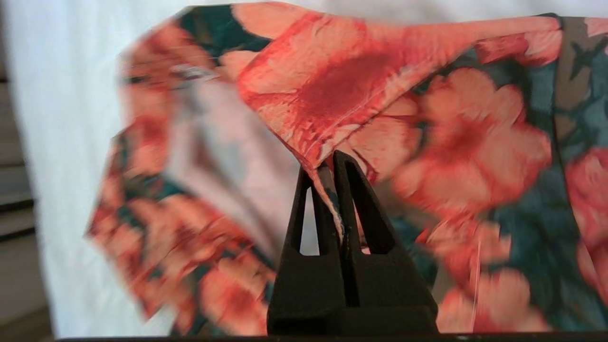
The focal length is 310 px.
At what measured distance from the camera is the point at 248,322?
0.303 m

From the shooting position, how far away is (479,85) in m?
0.180

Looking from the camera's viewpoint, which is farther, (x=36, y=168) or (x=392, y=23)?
(x=36, y=168)

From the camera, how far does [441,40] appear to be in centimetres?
18.7

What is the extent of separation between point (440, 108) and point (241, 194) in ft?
0.667

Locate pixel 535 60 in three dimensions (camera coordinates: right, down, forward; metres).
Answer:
(0.124, -0.060, 0.159)

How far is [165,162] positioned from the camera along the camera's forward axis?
0.326 m

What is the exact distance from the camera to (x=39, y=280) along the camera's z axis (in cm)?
97.0

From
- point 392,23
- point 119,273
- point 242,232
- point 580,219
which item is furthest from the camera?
point 119,273

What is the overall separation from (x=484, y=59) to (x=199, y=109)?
0.831ft

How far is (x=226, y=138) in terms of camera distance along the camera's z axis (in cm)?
31.0

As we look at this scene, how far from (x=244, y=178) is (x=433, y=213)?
18.3 centimetres

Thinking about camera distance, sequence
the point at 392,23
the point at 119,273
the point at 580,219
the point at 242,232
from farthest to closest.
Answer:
the point at 119,273
the point at 242,232
the point at 392,23
the point at 580,219

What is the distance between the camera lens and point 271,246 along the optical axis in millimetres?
303

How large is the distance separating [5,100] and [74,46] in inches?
24.93

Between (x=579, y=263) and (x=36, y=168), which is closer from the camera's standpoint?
(x=579, y=263)

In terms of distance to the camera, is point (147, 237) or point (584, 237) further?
point (147, 237)

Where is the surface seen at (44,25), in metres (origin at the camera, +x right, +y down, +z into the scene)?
(-0.394, -0.224, 0.456)

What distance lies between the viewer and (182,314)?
0.351m

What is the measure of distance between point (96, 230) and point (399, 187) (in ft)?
1.496

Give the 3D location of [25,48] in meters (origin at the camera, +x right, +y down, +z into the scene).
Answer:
(-0.444, -0.199, 0.479)

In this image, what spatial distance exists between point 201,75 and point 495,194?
275 millimetres

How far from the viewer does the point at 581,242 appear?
0.172 meters
